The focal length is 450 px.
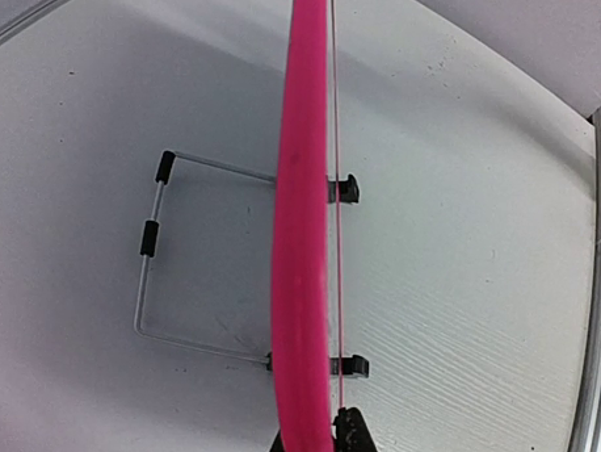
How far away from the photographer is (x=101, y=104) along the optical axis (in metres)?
0.379

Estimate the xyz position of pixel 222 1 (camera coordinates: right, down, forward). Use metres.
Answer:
(-0.099, -0.273, 0.496)

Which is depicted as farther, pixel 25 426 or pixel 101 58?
pixel 101 58

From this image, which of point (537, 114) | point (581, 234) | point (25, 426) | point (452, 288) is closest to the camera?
point (25, 426)

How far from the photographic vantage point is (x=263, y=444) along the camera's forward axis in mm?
288

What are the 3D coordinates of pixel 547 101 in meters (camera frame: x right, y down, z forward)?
(0.389, -0.192, 0.609)

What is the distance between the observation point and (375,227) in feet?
1.311

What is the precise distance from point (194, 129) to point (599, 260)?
1.614 ft

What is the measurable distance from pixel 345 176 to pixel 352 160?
0.022m

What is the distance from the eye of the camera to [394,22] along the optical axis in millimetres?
577

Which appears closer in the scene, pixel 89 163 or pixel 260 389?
pixel 260 389

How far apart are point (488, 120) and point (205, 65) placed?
35.8 cm

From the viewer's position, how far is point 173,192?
36.0 centimetres

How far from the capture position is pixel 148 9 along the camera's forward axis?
457 mm

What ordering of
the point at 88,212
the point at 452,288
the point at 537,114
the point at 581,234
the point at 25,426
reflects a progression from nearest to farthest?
the point at 25,426 → the point at 88,212 → the point at 452,288 → the point at 581,234 → the point at 537,114

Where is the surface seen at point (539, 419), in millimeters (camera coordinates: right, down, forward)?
(220, 185, 350)

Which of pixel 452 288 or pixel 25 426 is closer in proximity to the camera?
pixel 25 426

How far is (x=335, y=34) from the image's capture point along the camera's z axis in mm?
521

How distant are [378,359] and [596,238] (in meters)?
0.365

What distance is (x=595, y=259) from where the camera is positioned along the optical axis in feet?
1.551

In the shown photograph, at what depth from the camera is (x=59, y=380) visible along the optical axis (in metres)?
0.268

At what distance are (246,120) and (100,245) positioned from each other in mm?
182

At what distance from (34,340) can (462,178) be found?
434 millimetres
